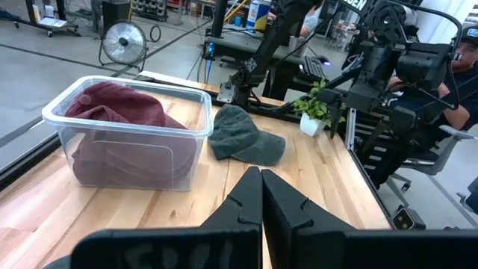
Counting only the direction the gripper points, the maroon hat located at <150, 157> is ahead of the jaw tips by 278 millimetres.
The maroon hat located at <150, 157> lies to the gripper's left.
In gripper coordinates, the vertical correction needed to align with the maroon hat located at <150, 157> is 118 millimetres down.
